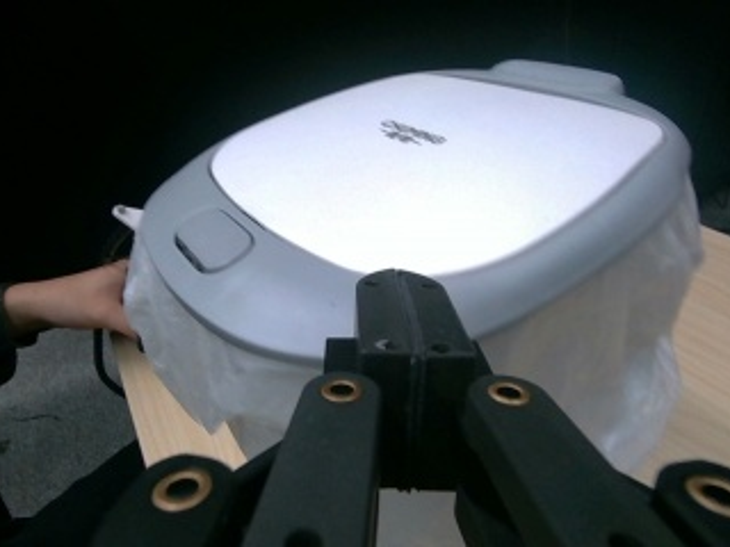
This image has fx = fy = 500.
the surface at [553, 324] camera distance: 15 cm
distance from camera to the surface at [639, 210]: 16 cm
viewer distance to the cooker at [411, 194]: 18 cm
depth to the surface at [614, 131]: 19 cm
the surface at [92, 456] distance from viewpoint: 122 cm
